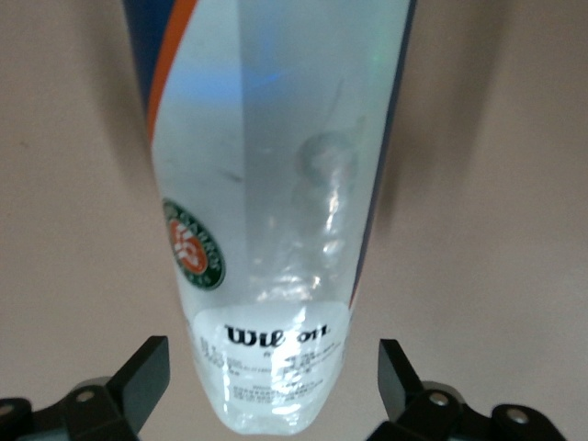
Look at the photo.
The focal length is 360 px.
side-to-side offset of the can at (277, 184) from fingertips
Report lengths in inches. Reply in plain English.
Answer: Taken left-right from the claw, the can at (277, 184) is located 0.2 inches right.
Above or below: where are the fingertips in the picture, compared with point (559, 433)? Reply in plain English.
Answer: The fingertips appear above point (559, 433) in the picture.
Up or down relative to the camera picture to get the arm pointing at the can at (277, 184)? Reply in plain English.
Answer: For the jaws to point directly at the can at (277, 184), the camera frame direction is up.
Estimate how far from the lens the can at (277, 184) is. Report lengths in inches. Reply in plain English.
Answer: In this image, the depth of the can at (277, 184) is roughly 3.3 inches.
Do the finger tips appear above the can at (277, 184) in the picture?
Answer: No.
